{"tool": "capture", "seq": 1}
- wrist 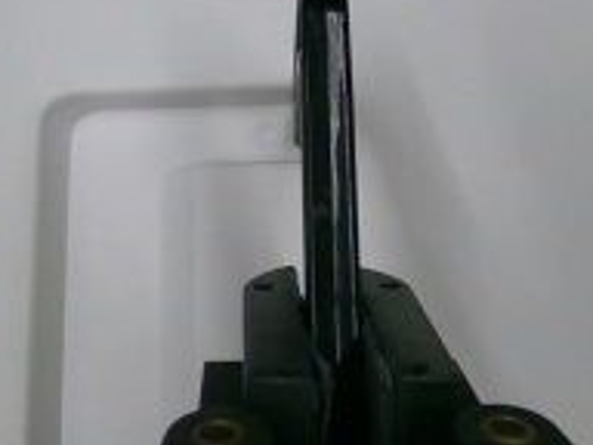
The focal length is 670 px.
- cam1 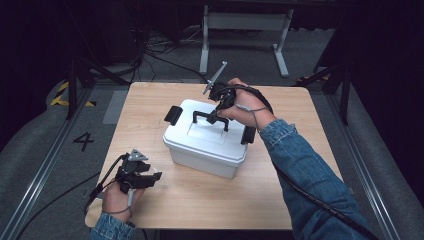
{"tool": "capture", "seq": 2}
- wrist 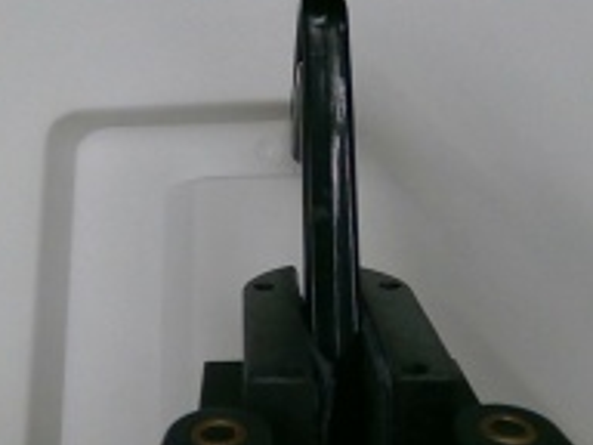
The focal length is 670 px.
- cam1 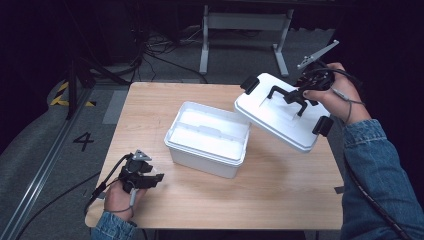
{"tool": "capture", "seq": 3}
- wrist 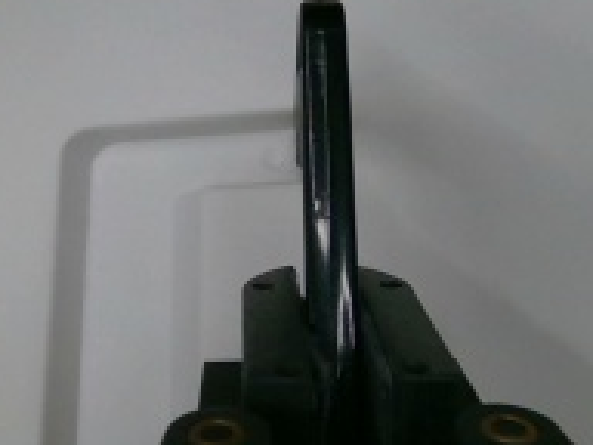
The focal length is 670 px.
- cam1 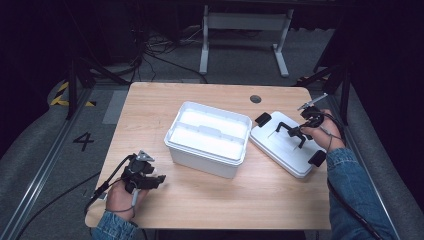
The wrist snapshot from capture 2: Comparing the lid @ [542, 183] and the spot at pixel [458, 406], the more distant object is the lid @ [542, 183].
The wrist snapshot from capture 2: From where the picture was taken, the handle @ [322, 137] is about 9.1 cm away.
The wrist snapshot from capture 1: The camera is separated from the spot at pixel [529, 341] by 12.0 cm.
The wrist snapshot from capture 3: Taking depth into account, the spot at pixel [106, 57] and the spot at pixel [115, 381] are 7.0 cm apart.
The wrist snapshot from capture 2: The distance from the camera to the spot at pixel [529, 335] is 12.2 cm.
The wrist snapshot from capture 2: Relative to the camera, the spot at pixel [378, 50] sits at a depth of 14.4 cm.
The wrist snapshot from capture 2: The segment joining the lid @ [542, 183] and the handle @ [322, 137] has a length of 6.0 cm.
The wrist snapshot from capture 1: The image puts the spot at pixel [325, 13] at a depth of 9.4 cm.
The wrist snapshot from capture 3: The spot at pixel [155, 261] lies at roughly 13.6 cm from the camera.
